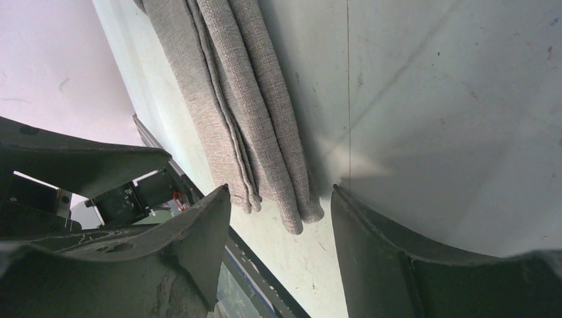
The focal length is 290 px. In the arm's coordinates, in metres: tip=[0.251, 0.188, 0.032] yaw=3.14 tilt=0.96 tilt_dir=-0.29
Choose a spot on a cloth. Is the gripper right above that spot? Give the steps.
Cloth: pixel (211, 31)
Where the gripper would land: (301, 180)
Error right in the picture ~ -0.056 m
Error up in the picture ~ 0.068 m
Picture right, in the arm's axes = (cos(yaw), sin(yaw)) = (cos(3.14), sin(3.14)) = (-1.000, 0.002)
Picture up, in the arm's axes = (-sin(yaw), cos(yaw)) = (-0.002, -1.000)
Move = error right * picture right + error up * picture up = -0.056 * (-1.000, 0.002) + 0.068 * (-0.002, -1.000) = (0.056, -0.068) m
New position = tip + move = (0.251, 0.188) + (0.056, -0.068) = (0.307, 0.120) m
Distance to move = sqrt(0.056**2 + (-0.068)**2) = 0.088 m
Lined up (within 0.02 m)? 0.088 >= 0.02, so no
